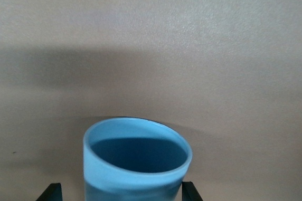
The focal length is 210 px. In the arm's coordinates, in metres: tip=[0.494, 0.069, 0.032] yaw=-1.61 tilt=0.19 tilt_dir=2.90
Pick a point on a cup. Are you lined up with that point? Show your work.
Cup: pixel (135, 181)
Where the gripper would land: (122, 186)
Error right in the image ≈ 0.012 m
Error up in the image ≈ 0.027 m
Image right, in the arm's axes = (cos(yaw), sin(yaw)) = (cos(-1.61), sin(-1.61)) = (-0.039, -0.999)
Image up, in the arm's axes = (-sin(yaw), cos(yaw)) = (0.999, -0.039)
Move = error right × image right + error up × image up = 0.012 × (-0.039, -0.999) + 0.027 × (0.999, -0.039) = (0.027, -0.013) m
Target = tip + move = (0.494, 0.069) + (0.027, -0.013) = (0.521, 0.056) m
Length of the move = √(0.027² + (-0.013)²) = 0.030 m
Lined up (within 0.02 m)? 0.030 ≥ 0.02, so no
